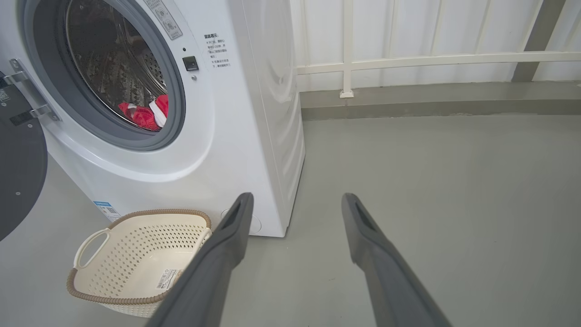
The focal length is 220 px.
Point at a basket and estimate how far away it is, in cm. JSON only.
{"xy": [125, 278], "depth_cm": 55.6}
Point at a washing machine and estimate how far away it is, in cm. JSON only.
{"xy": [97, 55], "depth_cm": 53.3}
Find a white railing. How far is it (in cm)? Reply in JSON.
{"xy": [483, 59], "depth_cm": 96.0}
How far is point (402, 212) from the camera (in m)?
0.614
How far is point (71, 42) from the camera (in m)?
0.452
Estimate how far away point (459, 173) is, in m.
0.699
